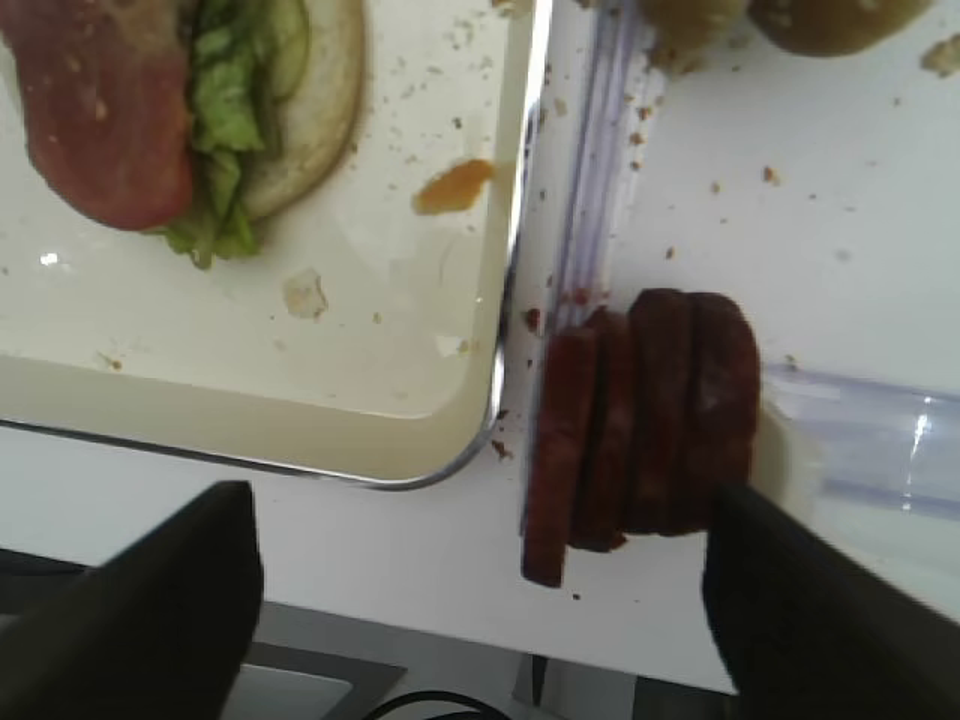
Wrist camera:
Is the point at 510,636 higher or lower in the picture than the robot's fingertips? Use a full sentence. The point at 510,636 is lower in the picture.
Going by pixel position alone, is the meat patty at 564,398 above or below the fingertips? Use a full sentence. In the image, the meat patty at 564,398 is above the fingertips.
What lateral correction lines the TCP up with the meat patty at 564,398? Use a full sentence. Measured left/right from the fingertips, the meat patty at 564,398 sits 1.6 cm to the right.
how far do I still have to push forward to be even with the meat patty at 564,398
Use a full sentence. Along the gripper's pointing direction, the meat patty at 564,398 lies ahead of the fingertips by 3.0 cm.
